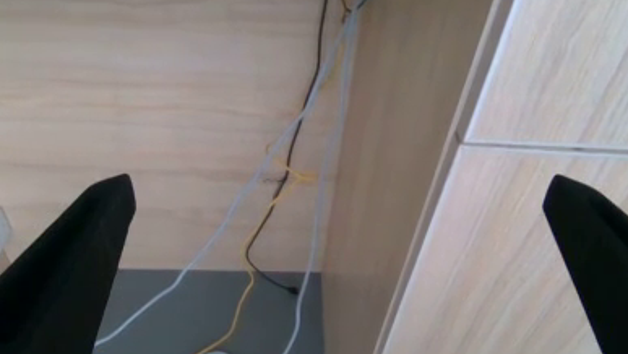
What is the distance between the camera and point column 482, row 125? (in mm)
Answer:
Roughly 378 mm.
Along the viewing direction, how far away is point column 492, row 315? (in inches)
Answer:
Looks like 21.6 in.
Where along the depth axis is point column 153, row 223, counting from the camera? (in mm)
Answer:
I'd estimate 1227 mm.
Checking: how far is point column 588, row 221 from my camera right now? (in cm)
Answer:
Close to 10.6 cm.
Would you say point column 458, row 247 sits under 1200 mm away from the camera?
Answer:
Yep
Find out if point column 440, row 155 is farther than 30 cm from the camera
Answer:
Yep
